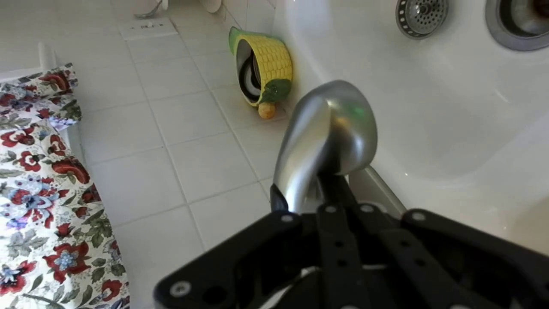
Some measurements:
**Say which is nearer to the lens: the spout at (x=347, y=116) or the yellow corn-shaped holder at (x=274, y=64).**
The spout

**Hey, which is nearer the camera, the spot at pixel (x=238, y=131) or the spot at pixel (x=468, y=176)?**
The spot at pixel (x=468, y=176)

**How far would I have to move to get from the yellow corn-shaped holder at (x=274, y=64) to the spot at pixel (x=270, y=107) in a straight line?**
About 2.8 inches

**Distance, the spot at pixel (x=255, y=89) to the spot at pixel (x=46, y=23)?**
About 18.8 inches

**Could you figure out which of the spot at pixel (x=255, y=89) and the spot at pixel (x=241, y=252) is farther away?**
The spot at pixel (x=255, y=89)

